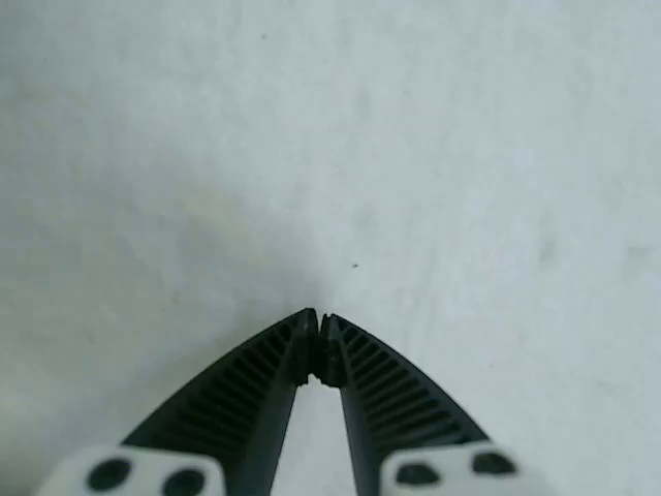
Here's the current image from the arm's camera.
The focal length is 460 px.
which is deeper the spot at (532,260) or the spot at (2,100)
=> That would be the spot at (532,260).
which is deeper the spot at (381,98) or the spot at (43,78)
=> That would be the spot at (381,98).
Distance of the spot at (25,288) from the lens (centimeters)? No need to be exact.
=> It's 12 cm away.
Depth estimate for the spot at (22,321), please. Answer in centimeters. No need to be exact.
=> The spot at (22,321) sits about 12 cm away.
